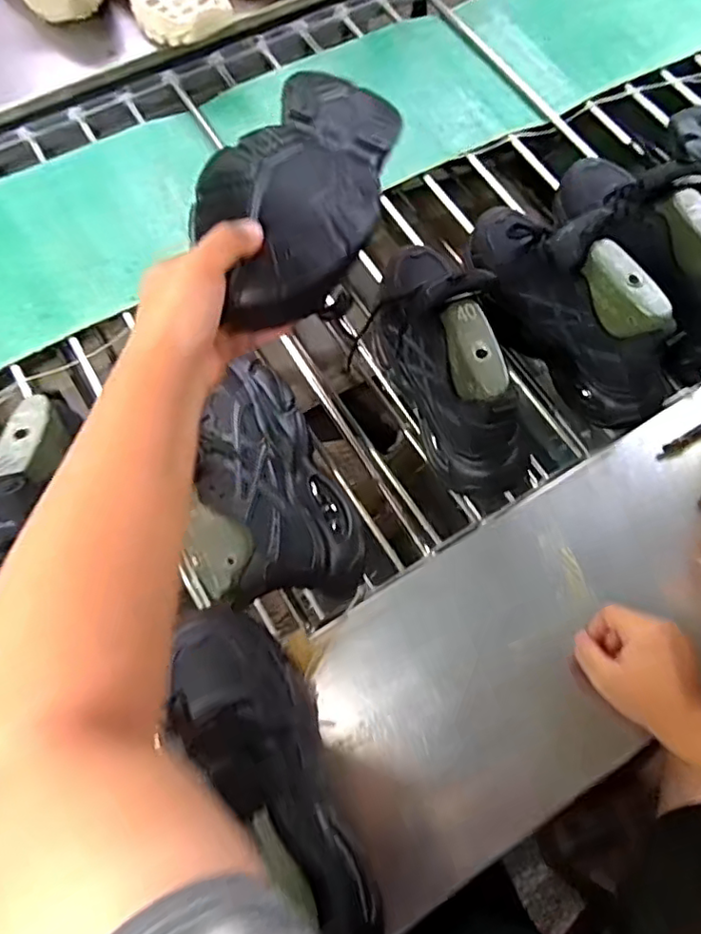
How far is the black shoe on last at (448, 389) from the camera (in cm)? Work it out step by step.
Endpoints: (410, 246), (477, 500)
True size ≈ 26.5 cm
Apparent size = √((477 - 410)² + (500 - 246)²) = 263 px
Focal length ≈ 590 px
Depth = focal length · true size / apparent size = 590 · 26.5 / 263 = 59.4 cm
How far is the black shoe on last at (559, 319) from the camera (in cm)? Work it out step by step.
Endpoints: (498, 206), (648, 419)
True size ≈ 27.7 cm
Apparent size = √((648 - 498)² + (419 - 206)²) = 261 px
Depth = focal length · true size / apparent size = 590 · 27.7 / 261 = 62.6 cm
